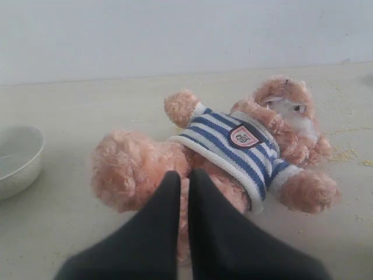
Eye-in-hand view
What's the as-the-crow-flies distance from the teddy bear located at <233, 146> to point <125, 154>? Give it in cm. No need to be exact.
12
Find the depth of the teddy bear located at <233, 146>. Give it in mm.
296
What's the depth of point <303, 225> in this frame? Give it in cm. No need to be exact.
31
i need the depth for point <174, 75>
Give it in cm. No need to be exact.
70
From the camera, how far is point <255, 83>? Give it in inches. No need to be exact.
24
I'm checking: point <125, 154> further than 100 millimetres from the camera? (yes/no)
Yes.
